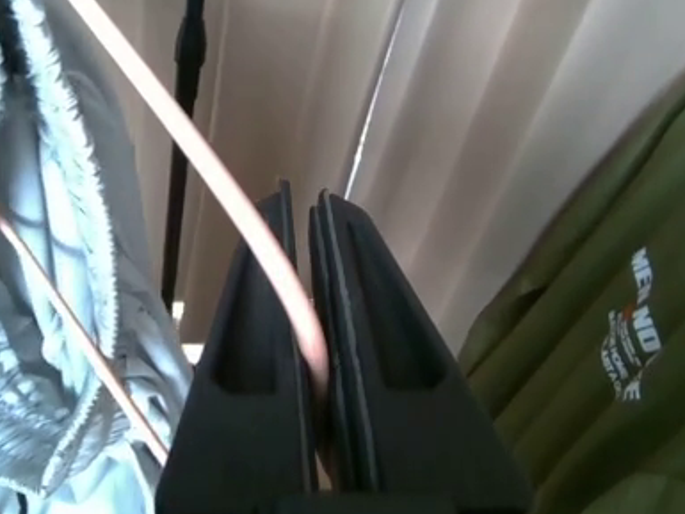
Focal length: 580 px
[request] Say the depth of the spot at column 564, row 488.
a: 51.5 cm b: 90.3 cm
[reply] a
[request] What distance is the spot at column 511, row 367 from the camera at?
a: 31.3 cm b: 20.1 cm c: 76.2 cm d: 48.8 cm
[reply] c
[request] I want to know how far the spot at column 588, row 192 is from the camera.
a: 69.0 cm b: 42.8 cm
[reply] a
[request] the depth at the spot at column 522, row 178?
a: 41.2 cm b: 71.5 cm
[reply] b
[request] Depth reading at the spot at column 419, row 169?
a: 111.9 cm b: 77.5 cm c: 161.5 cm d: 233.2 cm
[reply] b
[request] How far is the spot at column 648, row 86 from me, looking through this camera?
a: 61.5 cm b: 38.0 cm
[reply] a
